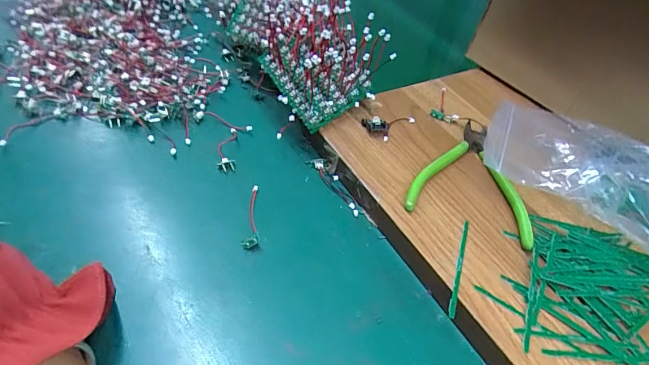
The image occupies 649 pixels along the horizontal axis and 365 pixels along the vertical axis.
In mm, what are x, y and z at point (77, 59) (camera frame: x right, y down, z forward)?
(-255, -127, 421)

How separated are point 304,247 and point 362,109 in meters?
0.158

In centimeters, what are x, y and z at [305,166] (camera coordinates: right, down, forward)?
(-1.8, -1.5, 38.0)

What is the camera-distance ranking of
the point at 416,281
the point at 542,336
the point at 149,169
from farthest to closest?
the point at 149,169
the point at 416,281
the point at 542,336

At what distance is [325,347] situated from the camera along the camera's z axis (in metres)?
0.269

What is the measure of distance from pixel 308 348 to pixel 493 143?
0.796ft

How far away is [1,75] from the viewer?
40.1 centimetres

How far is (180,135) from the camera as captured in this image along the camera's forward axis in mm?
390

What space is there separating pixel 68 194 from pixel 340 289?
0.236 metres

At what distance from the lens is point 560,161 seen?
1.080ft

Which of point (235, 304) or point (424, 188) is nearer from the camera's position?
point (235, 304)

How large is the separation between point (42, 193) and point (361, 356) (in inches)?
11.17

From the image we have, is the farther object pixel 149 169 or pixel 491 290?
pixel 149 169

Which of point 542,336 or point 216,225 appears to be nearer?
point 542,336

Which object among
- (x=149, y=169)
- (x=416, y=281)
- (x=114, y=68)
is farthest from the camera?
(x=114, y=68)

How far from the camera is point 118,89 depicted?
398 millimetres

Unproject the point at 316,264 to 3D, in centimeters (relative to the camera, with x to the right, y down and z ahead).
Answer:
(-0.6, 6.5, 31.1)

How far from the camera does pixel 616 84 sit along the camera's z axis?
0.432 metres

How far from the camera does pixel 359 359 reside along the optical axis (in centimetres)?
26.6

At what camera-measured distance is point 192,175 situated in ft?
1.196

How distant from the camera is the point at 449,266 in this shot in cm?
29.0
